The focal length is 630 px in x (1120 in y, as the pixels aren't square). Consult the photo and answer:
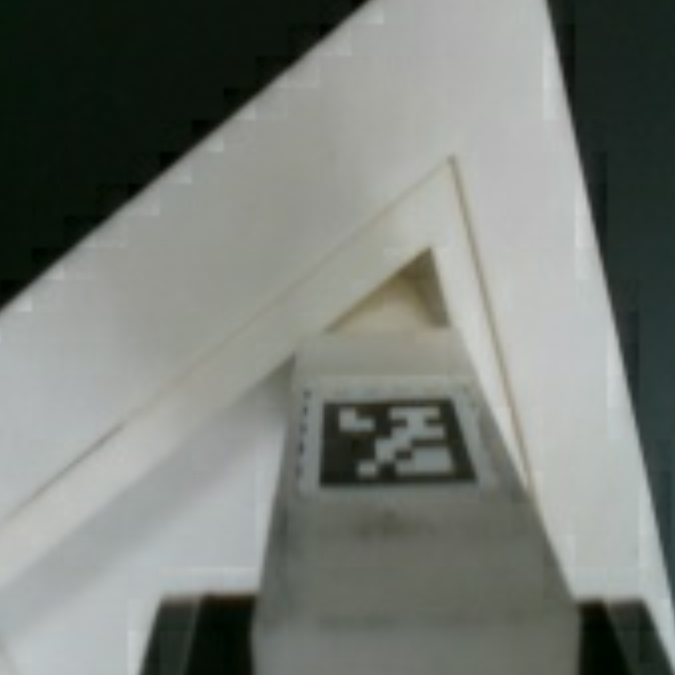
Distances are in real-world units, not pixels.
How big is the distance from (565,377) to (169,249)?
75 millimetres

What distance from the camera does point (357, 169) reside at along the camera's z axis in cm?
11.3

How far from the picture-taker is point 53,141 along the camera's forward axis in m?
0.140

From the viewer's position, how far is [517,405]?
0.119m

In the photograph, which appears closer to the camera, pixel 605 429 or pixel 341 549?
pixel 341 549

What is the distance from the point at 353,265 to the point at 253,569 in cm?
6.0

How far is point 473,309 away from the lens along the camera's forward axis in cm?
11.6

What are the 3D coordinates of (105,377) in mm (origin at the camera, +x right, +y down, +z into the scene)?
(-43, 4, 119)

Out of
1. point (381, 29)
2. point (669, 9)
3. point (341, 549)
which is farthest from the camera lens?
point (669, 9)

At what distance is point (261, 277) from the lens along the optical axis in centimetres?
11.6

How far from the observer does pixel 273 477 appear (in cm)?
15.1

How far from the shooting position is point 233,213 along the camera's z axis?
0.114m

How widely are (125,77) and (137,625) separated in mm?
73

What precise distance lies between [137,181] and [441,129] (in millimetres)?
70

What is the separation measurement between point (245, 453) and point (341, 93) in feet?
0.197

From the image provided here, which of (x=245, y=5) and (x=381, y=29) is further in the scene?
(x=245, y=5)

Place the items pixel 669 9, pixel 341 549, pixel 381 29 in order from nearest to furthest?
pixel 341 549 → pixel 381 29 → pixel 669 9

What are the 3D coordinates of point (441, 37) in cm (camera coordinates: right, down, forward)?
(1.8, -3.0, 10.9)

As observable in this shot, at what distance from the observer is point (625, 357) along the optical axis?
149mm

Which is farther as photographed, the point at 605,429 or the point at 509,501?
the point at 605,429

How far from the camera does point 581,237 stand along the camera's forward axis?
4.48 inches

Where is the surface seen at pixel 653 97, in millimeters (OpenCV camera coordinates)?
(70, -30, 138)

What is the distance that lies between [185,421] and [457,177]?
0.057 m
